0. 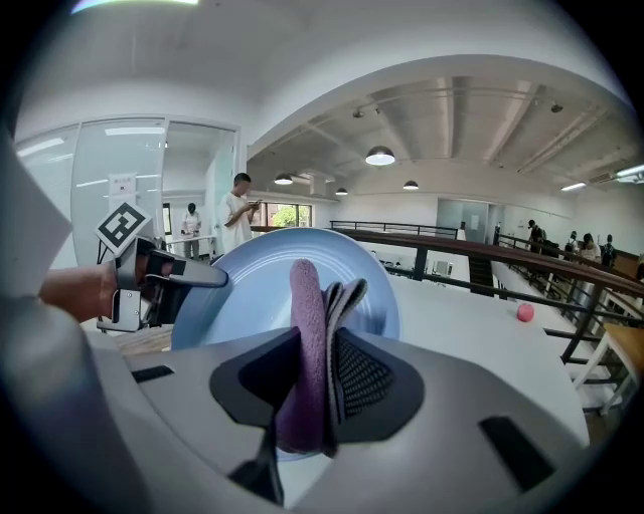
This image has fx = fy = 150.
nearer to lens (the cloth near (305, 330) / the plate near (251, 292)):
the cloth
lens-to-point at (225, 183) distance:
194 centimeters
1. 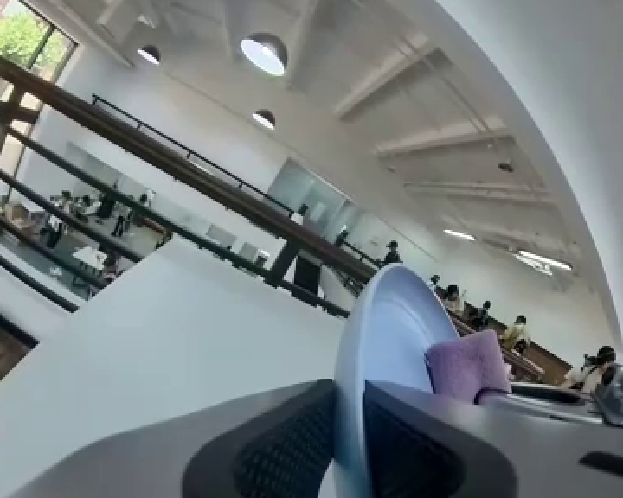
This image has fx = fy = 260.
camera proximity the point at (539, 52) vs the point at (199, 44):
the point at (539, 52)
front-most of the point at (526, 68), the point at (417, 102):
the point at (526, 68)
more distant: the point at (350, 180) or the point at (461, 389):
the point at (350, 180)
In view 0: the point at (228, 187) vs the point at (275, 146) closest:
the point at (228, 187)
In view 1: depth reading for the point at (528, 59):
101 centimeters
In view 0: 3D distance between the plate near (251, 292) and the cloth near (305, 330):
14 centimeters
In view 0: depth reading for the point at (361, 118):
291 centimeters
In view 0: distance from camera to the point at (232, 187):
182 centimeters
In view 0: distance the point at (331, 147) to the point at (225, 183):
387 centimeters
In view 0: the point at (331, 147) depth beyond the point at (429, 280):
356 centimeters
